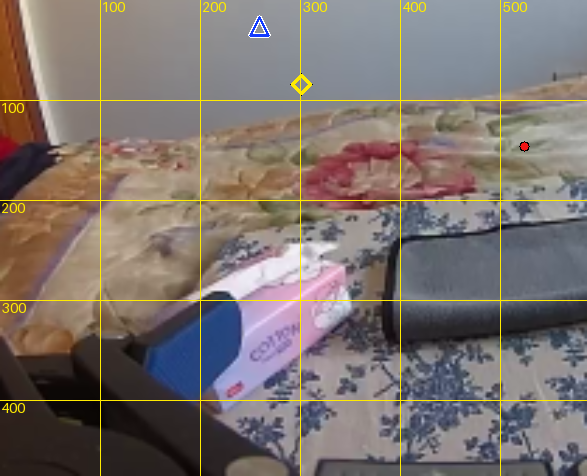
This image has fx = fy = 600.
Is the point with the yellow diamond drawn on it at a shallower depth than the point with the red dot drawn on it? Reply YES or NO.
NO
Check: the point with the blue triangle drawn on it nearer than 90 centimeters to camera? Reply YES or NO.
NO
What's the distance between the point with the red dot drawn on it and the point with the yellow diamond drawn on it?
108.7 centimeters
